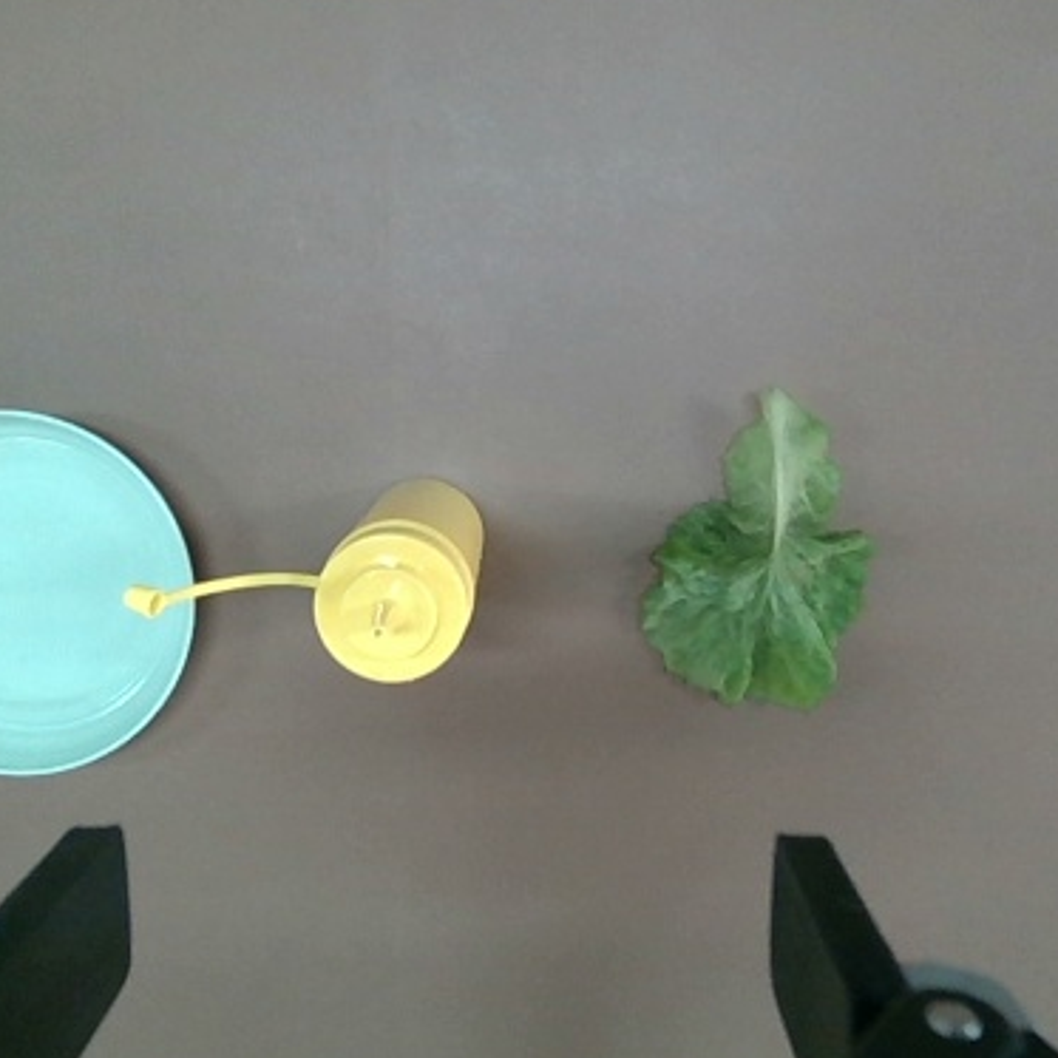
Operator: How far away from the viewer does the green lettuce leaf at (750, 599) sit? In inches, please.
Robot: 23.2 inches
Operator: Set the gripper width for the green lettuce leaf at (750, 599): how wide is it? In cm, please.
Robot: 10.4 centimeters
